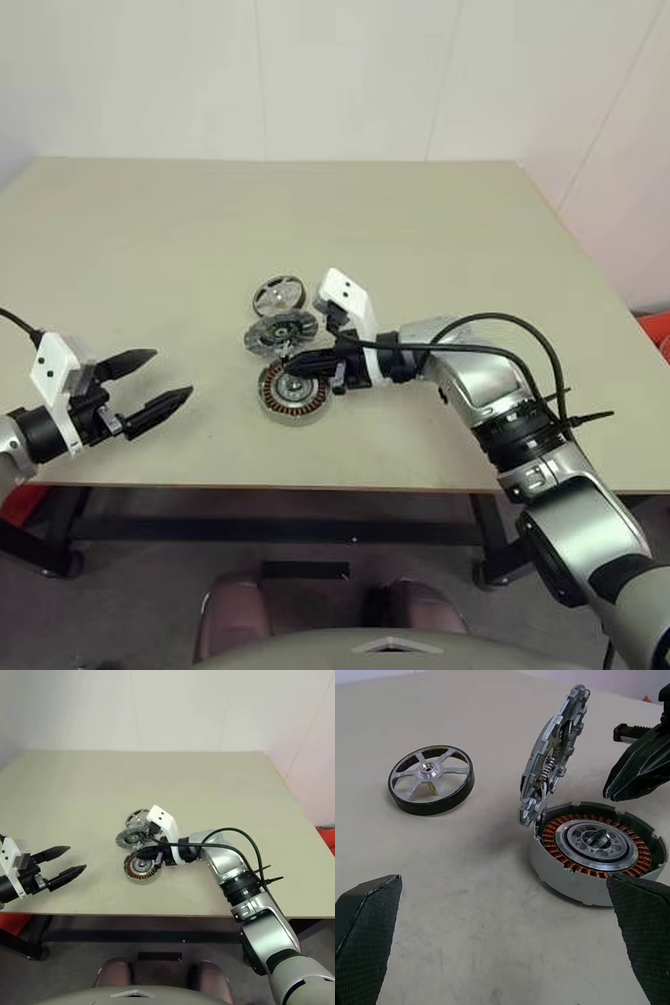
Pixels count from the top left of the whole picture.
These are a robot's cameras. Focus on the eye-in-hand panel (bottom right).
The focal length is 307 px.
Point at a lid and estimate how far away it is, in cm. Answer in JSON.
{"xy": [555, 756], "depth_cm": 17.7}
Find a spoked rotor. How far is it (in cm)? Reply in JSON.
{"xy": [432, 780], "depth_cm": 26.7}
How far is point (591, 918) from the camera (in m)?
0.188
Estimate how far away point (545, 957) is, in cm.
16.8
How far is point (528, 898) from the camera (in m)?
0.199
